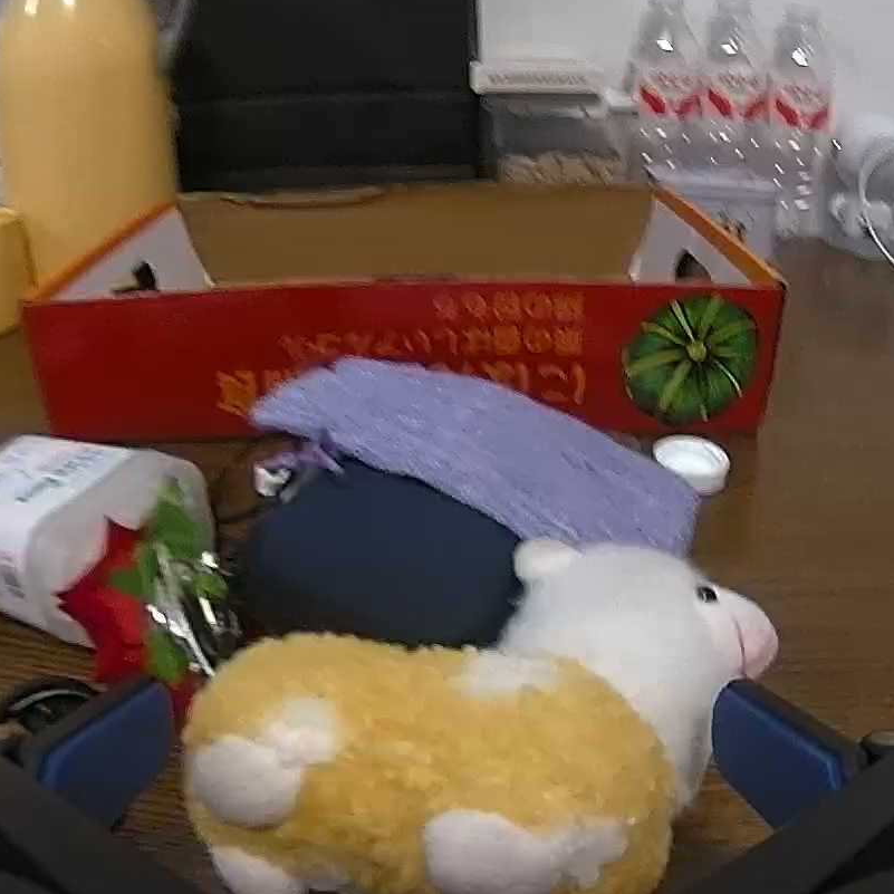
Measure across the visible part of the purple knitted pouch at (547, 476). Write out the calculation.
True span ≈ 14.0 cm
Edge pixels: (304, 375), (691, 536)
Apparent span = sqrt((691 - 304)^2 + (536 - 375)^2) = 419 px
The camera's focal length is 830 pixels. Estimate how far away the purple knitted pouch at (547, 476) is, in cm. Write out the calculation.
Depth = focal length * true span / apparent span = 830 * 14.0 / 419 = 27.7 cm
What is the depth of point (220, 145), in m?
0.646
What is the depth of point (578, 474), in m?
0.268
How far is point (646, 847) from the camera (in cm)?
12.7
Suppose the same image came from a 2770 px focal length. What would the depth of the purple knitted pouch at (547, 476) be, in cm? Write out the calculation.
Depth = focal length * true span / apparent span = 2770 * 14.0 / 419 = 92.6 cm
